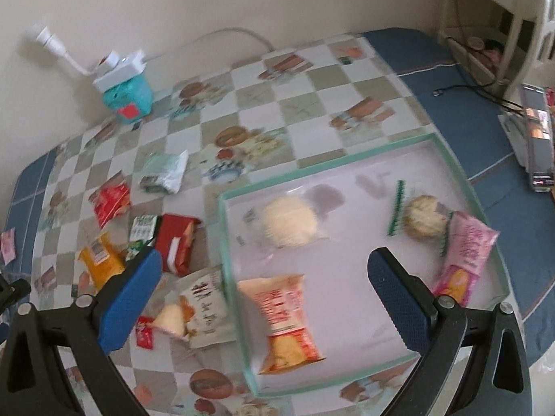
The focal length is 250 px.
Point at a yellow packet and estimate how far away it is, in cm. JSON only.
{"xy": [101, 260], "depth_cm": 26.6}
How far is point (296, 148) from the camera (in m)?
0.338
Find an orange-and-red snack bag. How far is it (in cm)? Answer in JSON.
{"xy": [285, 319], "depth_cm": 19.1}
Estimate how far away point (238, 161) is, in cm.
34.8
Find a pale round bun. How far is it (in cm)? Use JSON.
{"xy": [291, 220], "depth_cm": 24.0}
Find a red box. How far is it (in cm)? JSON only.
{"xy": [178, 240], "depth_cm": 27.6}
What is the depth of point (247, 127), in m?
0.379
